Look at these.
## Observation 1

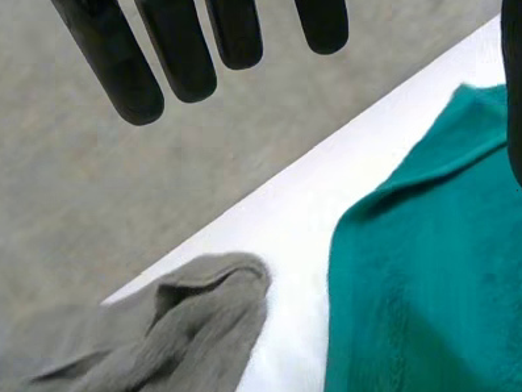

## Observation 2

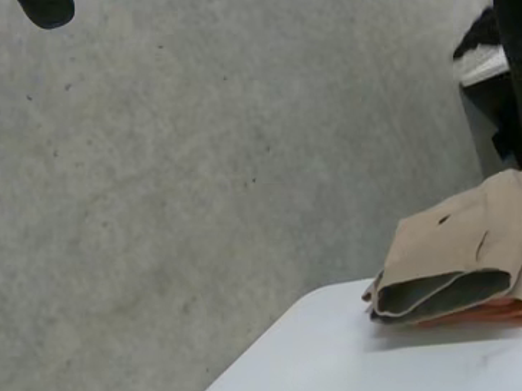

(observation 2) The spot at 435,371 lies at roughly 0.556 m from the camera.
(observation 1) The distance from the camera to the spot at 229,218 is 0.642 m.
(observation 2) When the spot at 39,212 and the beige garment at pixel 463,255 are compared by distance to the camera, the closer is the beige garment at pixel 463,255.
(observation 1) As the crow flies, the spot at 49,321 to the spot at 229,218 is 0.225 m.
